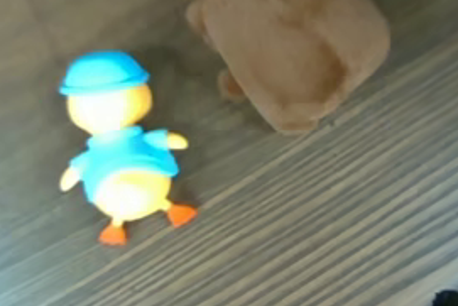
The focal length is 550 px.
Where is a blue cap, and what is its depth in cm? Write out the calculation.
Location: (103, 73)
Endpoints: (67, 74), (142, 68)
Span in the image = sqrt((142 - 67)**2 + (74 - 68)**2) = 75 px
True span ~ 4.5 cm
Distance = focal length * true span / span in the image = 550 * 4.5 / 75 = 33.0 cm
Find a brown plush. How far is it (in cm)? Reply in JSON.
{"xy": [293, 24], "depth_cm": 27.7}
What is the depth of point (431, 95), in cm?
34.5
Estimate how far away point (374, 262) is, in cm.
33.4
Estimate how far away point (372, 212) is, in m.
0.339
